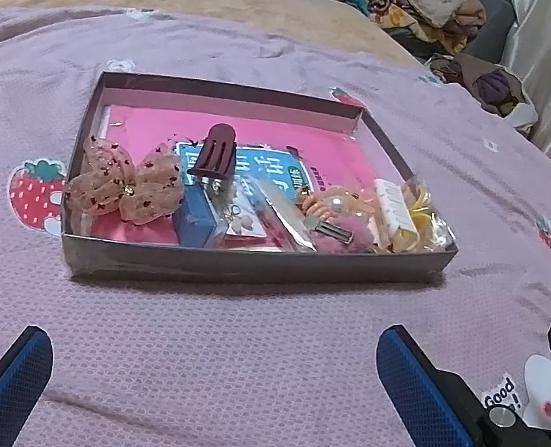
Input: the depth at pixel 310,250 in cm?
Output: 28.9 centimetres
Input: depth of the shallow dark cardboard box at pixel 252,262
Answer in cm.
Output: 25.2 centimetres
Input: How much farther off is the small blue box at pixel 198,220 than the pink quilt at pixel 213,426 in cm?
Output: 6.3 centimetres
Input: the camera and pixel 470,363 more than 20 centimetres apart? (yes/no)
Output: Yes
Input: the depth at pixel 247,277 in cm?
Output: 26.3 centimetres
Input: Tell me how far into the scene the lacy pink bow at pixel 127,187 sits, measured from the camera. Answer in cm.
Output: 26.3 centimetres
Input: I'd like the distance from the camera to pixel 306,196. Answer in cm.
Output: 33.4 centimetres
